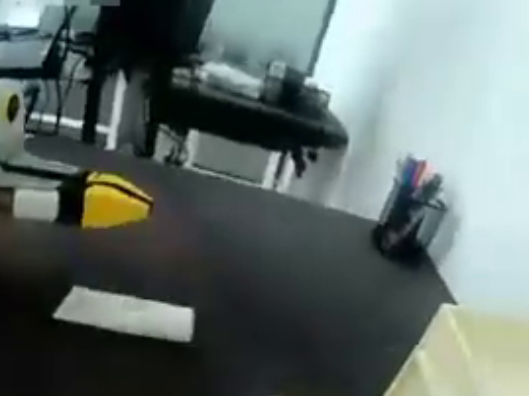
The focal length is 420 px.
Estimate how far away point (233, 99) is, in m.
1.240
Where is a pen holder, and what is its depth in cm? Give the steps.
Position in the image: (408, 225)
Edge pixels: (381, 212), (433, 237)
Size in the image = √((433 − 381)² + (237 − 212)²) = 58 px
Real size ≈ 8.6 cm
Depth = focal length × real size / size in the image = 420 × 8.6 / 58 = 62.3 cm
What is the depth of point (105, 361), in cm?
29.0
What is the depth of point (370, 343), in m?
0.402
